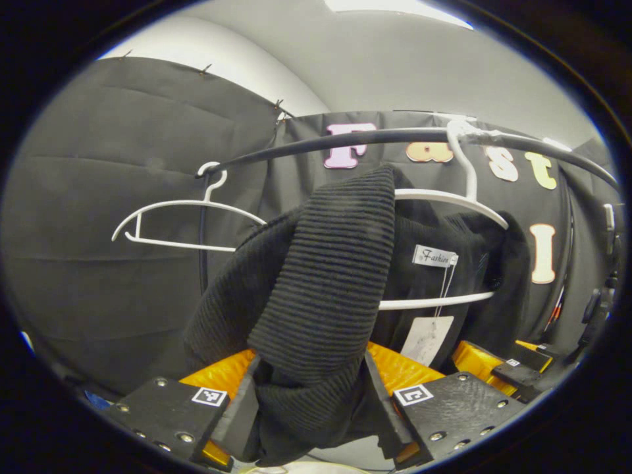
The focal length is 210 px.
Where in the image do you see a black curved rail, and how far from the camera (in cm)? (349, 139), 23.0cm
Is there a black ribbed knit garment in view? Yes
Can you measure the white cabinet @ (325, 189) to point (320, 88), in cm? This image doesn't seem to have a white cabinet in it.
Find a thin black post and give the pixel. (202, 243)
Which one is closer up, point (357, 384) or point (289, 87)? Point (357, 384)
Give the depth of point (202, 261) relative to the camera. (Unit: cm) 39.9cm
